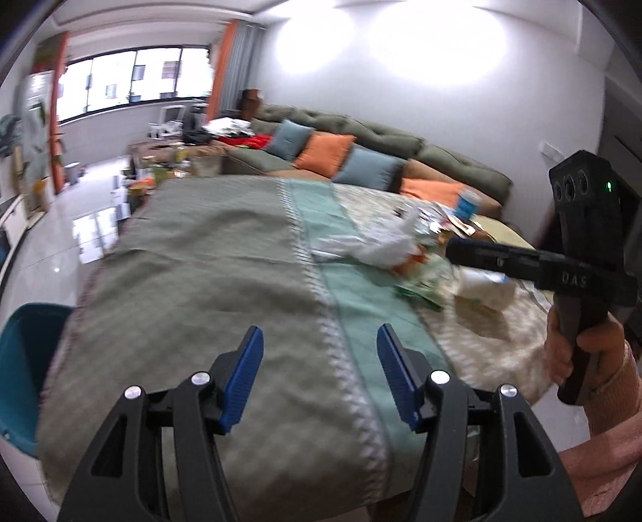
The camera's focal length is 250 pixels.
which one closer to camera, the point at (478,87) or the point at (151,182)? Answer: point at (151,182)
Estimate the camera's range to the point at (326,187). Report lengths in millimeters. Answer: 430
Give me the direct distance from the point at (126,215) to the clothed table at (193,257). Report lengths in millimeters. If something is missing from the image, reply "skip". Answer: 1035
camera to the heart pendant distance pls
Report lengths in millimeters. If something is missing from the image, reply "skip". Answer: skip
Which of the green wrapper and the point at (439,350) is the camera farther from? If something is missing from the image, reply "skip". Answer: green wrapper
